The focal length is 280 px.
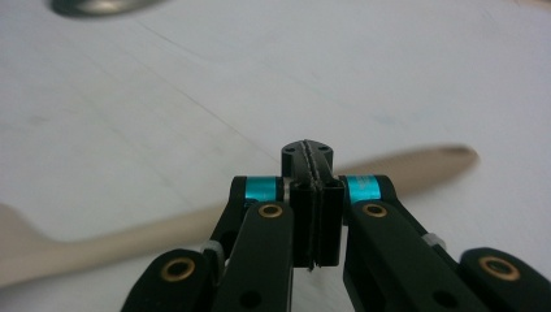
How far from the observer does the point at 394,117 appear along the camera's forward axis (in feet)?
0.555

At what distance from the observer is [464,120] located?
0.165m

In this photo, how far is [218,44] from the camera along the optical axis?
22.7 centimetres

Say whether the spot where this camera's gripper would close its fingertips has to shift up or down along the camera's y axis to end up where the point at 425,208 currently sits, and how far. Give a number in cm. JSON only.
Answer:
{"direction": "down", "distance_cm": 1.8}

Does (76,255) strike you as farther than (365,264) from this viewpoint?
Yes

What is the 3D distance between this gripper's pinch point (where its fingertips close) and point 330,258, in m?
0.042

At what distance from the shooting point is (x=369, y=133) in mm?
162

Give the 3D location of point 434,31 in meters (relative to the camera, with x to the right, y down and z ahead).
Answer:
(0.129, -0.100, 0.226)

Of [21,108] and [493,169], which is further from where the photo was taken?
[21,108]

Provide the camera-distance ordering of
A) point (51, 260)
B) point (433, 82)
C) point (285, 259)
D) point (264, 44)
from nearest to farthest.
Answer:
point (285, 259)
point (51, 260)
point (433, 82)
point (264, 44)

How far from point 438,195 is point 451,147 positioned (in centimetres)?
3.4

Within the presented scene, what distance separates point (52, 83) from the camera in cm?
20.5

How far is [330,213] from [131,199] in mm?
111

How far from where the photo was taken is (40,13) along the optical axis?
0.278 m

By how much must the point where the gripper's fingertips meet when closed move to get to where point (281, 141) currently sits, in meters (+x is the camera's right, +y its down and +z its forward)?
(-0.005, -0.015, 0.049)

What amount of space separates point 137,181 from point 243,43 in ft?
0.454

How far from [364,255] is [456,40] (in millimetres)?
226

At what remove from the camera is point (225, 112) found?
17.8 cm

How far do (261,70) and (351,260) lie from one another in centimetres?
16.2

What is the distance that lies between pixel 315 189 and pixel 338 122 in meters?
0.104

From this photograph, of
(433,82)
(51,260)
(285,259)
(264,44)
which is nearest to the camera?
(285,259)

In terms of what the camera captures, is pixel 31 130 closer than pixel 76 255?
No

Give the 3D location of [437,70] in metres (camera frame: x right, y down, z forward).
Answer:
(0.113, -0.059, 0.195)

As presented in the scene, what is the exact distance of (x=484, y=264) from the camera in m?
0.053

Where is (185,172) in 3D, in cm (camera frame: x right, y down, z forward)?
(-4.8, 0.9, 15.1)

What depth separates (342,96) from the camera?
0.598 ft

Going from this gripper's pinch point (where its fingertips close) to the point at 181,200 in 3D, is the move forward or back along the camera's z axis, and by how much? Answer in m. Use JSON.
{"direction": "forward", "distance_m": 0.028}
